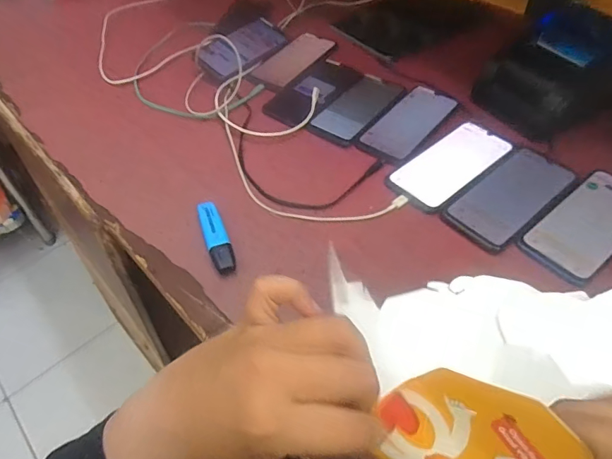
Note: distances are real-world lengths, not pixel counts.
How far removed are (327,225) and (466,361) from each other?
0.719 feet

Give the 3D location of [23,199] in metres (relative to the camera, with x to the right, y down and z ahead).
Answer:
(-0.873, -0.093, 1.324)

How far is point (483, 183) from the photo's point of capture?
0.579 metres

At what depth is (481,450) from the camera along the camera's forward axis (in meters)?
0.254

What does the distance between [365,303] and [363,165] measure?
0.234m

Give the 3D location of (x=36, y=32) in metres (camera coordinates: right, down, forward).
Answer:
(-0.537, -0.391, 0.852)

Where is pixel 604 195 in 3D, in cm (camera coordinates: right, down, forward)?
(34.1, -4.0, 56.4)

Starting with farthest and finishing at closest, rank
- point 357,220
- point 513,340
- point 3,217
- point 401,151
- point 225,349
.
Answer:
point 3,217 → point 401,151 → point 357,220 → point 513,340 → point 225,349

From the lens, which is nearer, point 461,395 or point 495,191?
point 461,395

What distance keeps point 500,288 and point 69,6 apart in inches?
37.91

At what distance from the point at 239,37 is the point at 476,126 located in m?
0.400

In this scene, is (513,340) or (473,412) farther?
(513,340)

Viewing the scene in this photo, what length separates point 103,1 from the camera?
0.937 metres

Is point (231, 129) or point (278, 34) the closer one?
point (231, 129)

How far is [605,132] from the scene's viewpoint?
634mm

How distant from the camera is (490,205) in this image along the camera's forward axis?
0.556m

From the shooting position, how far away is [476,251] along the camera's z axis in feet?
1.720

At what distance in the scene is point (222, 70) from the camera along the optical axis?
2.371ft

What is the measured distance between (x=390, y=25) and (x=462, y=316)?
2.475ft

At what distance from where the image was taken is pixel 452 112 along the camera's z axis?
2.178 feet

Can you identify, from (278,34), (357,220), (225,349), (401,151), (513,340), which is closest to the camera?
(225,349)

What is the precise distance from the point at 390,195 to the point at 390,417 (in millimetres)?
337

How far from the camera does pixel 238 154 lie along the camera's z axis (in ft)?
2.036
